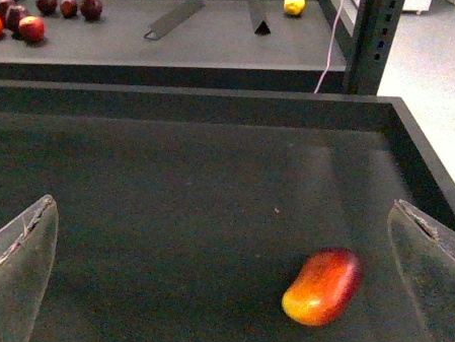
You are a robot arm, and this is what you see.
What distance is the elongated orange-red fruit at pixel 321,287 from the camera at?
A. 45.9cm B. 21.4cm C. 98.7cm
A
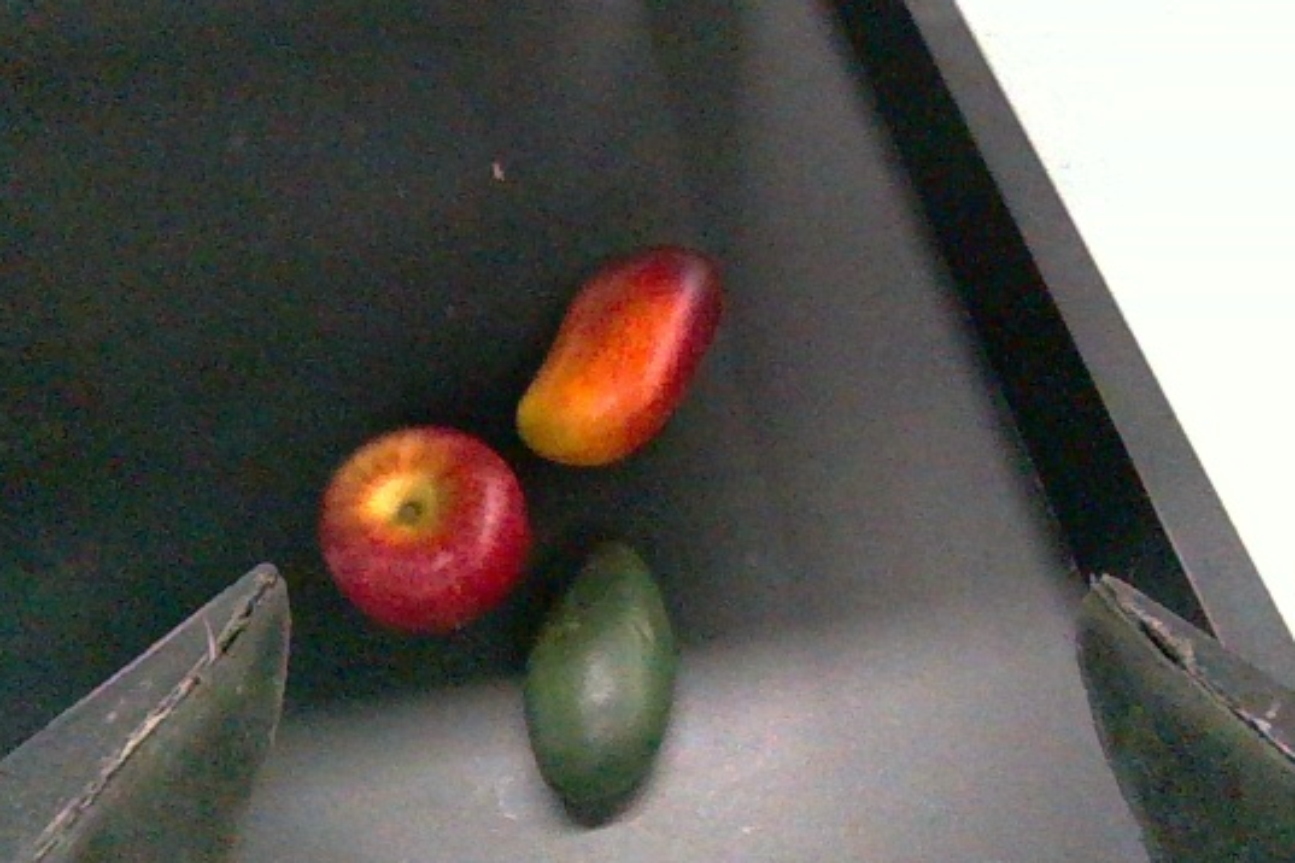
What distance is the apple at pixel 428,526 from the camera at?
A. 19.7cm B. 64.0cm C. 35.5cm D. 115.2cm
C
